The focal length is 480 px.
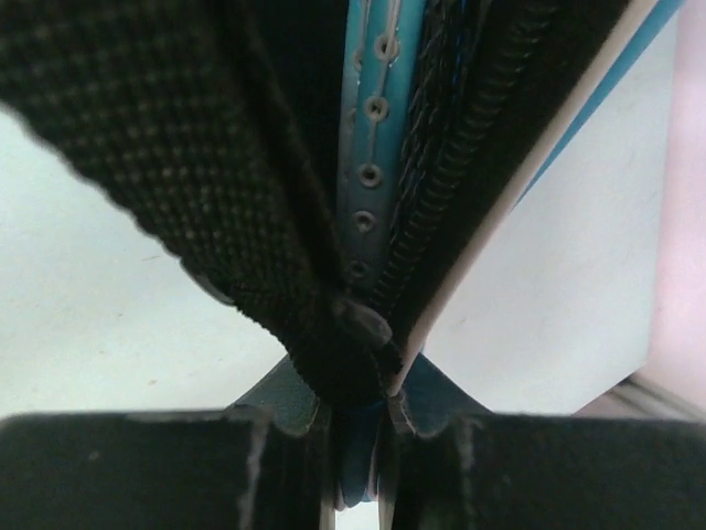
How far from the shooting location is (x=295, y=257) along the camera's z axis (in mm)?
64

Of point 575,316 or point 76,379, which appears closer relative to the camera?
point 76,379

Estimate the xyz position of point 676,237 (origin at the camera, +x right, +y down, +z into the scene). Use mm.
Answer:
(301, -25, 432)

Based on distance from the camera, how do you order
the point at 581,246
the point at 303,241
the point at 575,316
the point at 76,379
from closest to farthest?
1. the point at 303,241
2. the point at 76,379
3. the point at 581,246
4. the point at 575,316

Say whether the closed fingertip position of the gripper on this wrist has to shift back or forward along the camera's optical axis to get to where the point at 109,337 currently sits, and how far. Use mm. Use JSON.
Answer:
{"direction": "forward", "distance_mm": 87}

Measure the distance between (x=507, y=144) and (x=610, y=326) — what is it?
1.487 ft

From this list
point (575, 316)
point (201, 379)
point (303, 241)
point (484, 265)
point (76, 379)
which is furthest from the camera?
point (575, 316)

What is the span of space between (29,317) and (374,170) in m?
0.212

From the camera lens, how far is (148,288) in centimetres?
23.8

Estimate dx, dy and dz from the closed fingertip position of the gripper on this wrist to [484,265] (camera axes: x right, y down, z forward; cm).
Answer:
(9.4, -1.7, 19.4)

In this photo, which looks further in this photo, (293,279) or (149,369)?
(149,369)

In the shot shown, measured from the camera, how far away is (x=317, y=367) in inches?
3.00

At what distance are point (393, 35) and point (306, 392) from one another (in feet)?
0.195

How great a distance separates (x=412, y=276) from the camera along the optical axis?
7.5 cm

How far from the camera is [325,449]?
0.078m

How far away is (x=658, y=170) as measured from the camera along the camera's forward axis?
15.92 inches

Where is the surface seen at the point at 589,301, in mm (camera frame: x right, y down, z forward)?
(212, 33, 419)

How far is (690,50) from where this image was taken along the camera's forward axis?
1.199 feet

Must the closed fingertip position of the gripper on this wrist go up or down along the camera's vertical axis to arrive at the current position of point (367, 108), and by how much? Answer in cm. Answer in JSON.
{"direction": "up", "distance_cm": 3.9}

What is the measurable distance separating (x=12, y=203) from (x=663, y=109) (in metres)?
0.450

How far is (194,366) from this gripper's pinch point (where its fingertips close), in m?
0.148

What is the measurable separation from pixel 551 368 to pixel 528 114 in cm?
41.0

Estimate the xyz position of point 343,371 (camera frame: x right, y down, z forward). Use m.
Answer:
(-0.002, 0.018, 0.079)

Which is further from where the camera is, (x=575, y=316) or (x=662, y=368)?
(x=662, y=368)

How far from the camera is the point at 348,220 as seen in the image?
75mm

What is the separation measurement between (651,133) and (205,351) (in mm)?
384

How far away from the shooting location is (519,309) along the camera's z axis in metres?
0.377
